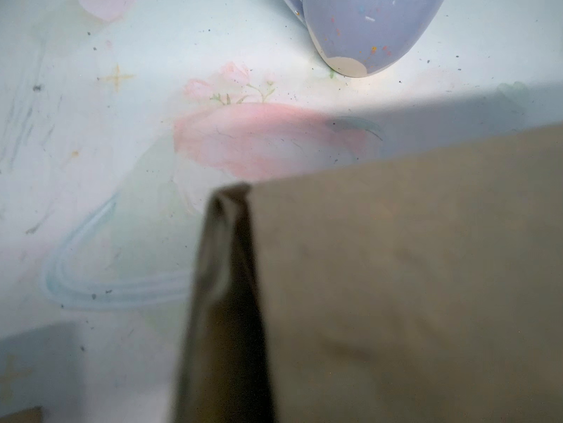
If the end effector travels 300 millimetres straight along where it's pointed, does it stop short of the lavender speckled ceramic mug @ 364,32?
no
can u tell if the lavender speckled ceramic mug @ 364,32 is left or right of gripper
right
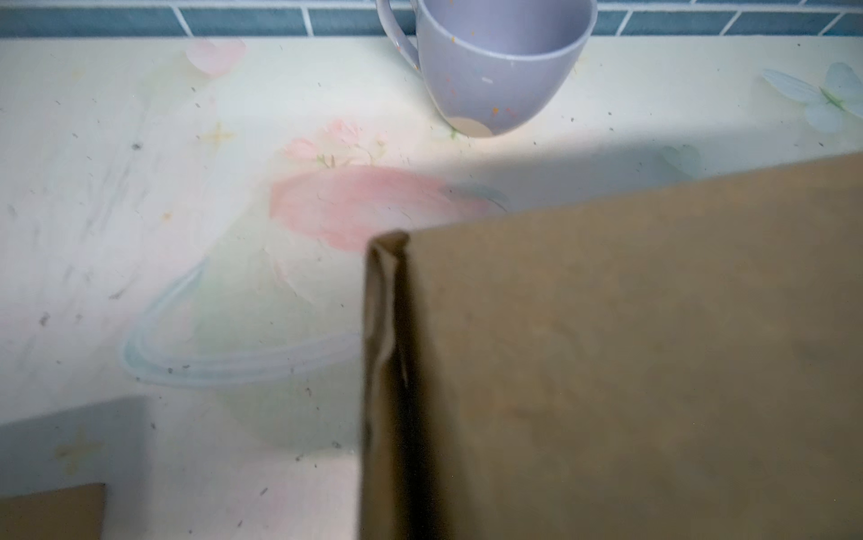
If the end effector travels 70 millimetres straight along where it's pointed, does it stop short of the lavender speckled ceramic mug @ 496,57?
yes
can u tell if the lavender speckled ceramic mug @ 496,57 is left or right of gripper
right
